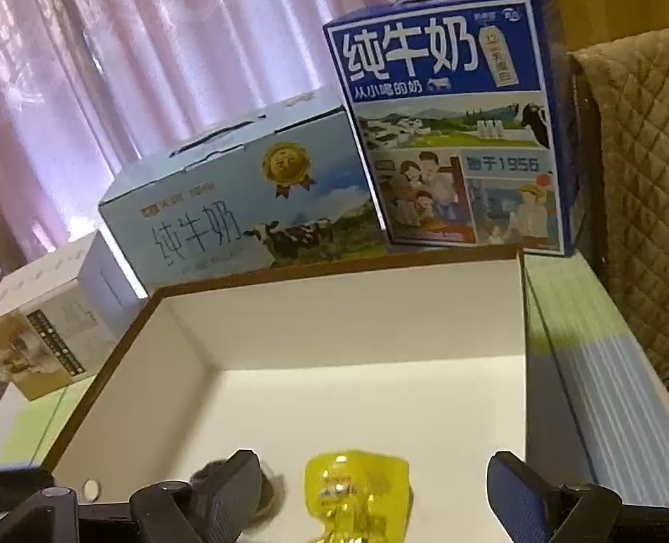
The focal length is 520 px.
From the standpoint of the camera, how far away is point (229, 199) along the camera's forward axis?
52.4 cm

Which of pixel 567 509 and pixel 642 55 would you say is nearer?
pixel 567 509

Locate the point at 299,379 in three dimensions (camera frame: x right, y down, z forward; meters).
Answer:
(-0.034, 0.102, 0.496)

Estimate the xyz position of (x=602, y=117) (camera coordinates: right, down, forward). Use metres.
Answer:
(0.291, -0.180, 0.516)

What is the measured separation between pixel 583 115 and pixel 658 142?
110 millimetres

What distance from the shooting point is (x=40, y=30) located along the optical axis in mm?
1244

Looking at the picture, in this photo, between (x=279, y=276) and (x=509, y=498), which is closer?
(x=509, y=498)

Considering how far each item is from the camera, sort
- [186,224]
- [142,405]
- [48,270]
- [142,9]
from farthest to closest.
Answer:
[142,9]
[48,270]
[186,224]
[142,405]

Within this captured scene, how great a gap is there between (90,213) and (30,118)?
1.232ft

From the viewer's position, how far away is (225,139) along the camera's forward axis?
0.529 meters

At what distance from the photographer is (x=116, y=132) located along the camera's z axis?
140.3 cm

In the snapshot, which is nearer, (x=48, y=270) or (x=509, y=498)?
(x=509, y=498)

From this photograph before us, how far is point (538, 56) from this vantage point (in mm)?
408

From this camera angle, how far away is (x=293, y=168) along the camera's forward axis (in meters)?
0.516

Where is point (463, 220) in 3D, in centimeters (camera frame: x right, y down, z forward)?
(13.9, -5.7, 56.3)

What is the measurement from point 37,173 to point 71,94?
29.3 centimetres

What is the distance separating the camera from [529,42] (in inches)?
15.94

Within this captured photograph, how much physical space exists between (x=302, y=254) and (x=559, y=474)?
34.6cm

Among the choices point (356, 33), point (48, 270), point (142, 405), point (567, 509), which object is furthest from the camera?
point (48, 270)

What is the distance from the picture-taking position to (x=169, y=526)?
0.075 meters

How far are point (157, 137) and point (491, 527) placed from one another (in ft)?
4.618

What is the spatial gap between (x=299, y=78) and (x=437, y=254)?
1119 millimetres

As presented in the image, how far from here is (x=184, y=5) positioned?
1258mm
